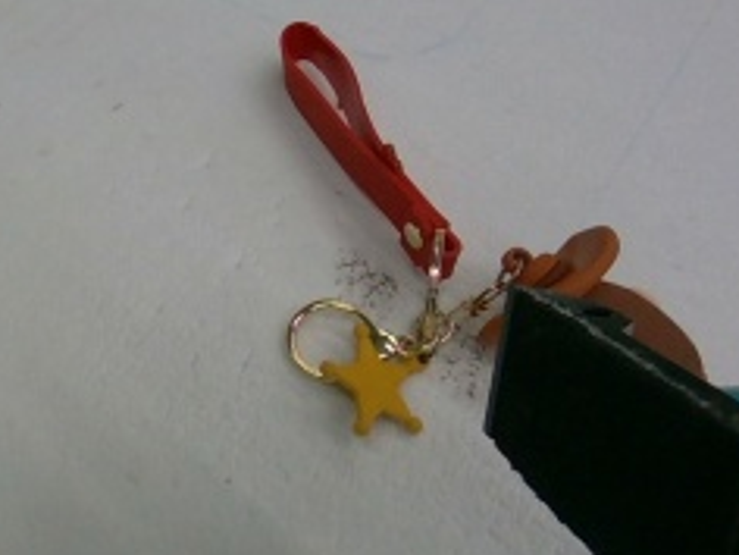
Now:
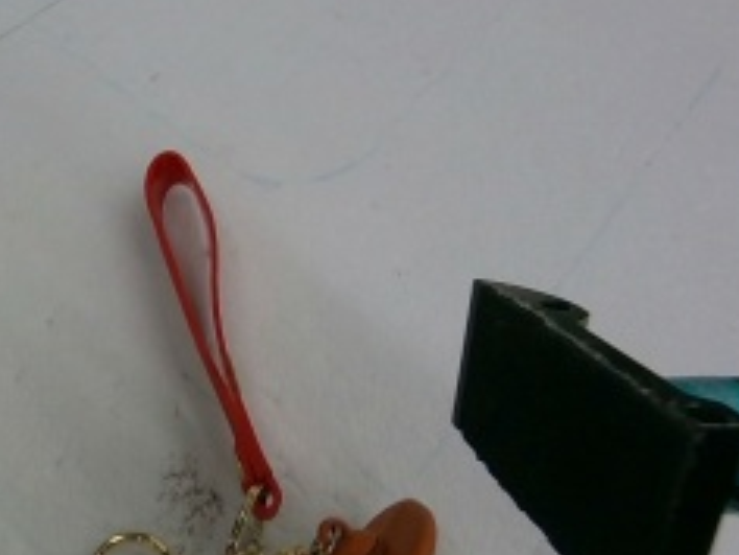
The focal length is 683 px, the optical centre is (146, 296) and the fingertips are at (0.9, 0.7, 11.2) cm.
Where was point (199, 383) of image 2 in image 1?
[351, 197]
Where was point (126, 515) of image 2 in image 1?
[311, 295]
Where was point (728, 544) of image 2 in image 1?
out of view
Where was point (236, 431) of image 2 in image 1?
[403, 200]
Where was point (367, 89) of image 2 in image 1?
out of view
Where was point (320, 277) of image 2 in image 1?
[440, 116]
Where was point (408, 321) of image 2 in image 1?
[526, 143]
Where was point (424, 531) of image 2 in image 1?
[604, 238]
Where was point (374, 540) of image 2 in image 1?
[556, 261]
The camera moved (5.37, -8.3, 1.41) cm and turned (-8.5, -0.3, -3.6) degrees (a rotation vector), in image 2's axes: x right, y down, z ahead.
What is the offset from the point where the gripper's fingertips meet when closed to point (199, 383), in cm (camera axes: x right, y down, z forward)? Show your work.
Match in image 1: (351, 197)
Lens distortion: small
With the camera's turn undone = (351, 197) rotated by (8.5, 0.3, 3.6) degrees = (371, 104)
Disparity in y = 104 - 383 = -279 px
Pixels from centre = 104 - 296 = -192 px
Depth = (focal length * move down - pixels from centre * move ahead) / disparity = (683 * (-8.3) - (-192) * 1.41) / (-279) = (-5668.9 - (-270.72)) / (-279) = -5398.18 / (-279) = 19.3 cm
Right of the camera = (x - centre x) * depth / focal length = (199 - 146) * 19.3 / 683 = 1.5 cm
Down from the camera = (y - centre y) * depth / focal length = (383 - 296) * 19.3 / 683 = 2.5 cm
Offset = (right, down, depth) - fingertips = (1.5, 2.5, 19.3) - (0.9, 0.7, 11.2) = (0.6, 1.8, 8.1) cm
Is that point where the fingertips would close? no
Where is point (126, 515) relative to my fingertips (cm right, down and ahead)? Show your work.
Match in image 1: (311, 295)
Lens distortion: small
With the camera's turn undone = (311, 295) rotated by (8.5, 0.3, 3.6) degrees = (319, 204)
Disparity in y = 204 - 515 = -311 px
Pixels from centre = 204 - 296 = -92 px
Depth = (focal length * move down - pixels from centre * move ahead) / disparity = (683 * (-8.3) - (-92) * 1.41) / (-311) = (-5668.9 - (-129.72)) / (-311) = -5539.18 / (-311) = 17.8 cm
Right of the camera = (x - centre x) * depth / focal length = (126 - 146) * 17.8 / 683 = -0.5 cm
Down from the camera = (y - centre y) * depth / focal length = (515 - 296) * 17.8 / 683 = 5.7 cm
Offset = (right, down, depth) - fingertips = (-0.5, 5.7, 17.8) - (0.9, 0.7, 11.2) = (-1.4, 5.0, 6.6) cm
Is that point where the fingertips would close? no
